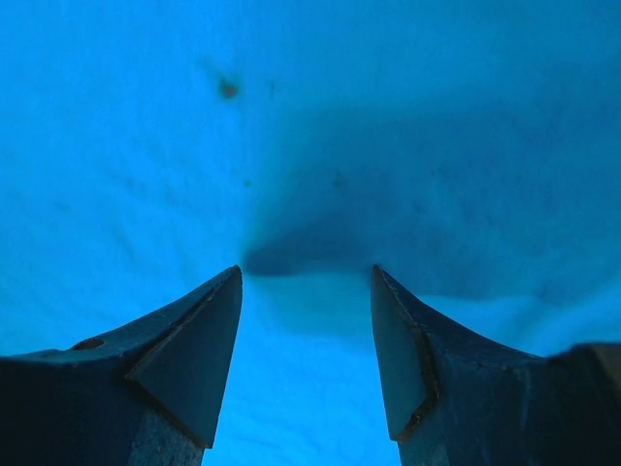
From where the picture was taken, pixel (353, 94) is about 11 cm away.
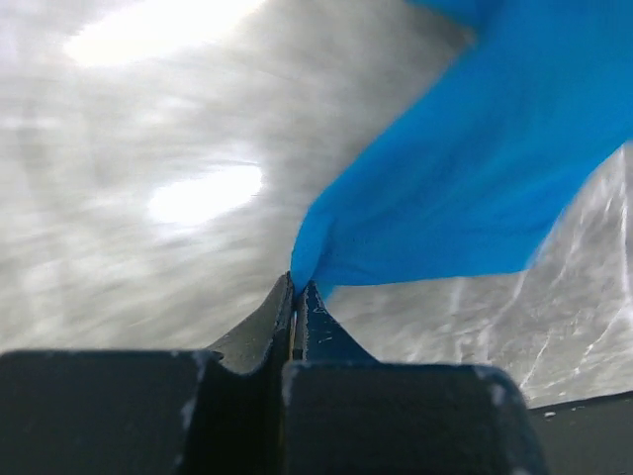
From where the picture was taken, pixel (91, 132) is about 15 cm away.
